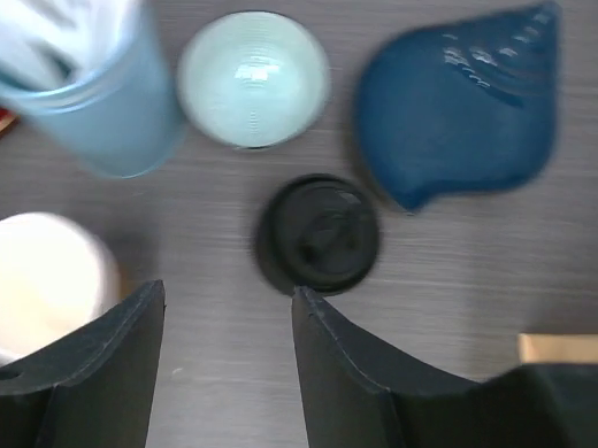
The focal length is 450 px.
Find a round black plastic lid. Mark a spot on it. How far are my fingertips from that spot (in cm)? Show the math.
Where the fingertips would meet: pixel (225, 297), depth ≈ 14.9 cm
Round black plastic lid: pixel (317, 240), depth ≈ 31.3 cm
Ahead = object depth − fingertip depth = 31.3 − 14.9 = 16.4 cm
Right of the fingertips ≈ 6.1 cm
Down from the fingertips ≈ -2.0 cm
Straight-line distance = √(ahead² + right² + down²) = √(16.4² + 6.1² + (-2.0)²) = 17.6 cm
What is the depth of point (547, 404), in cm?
3.4
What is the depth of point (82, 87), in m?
0.244
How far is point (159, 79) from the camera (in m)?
0.307
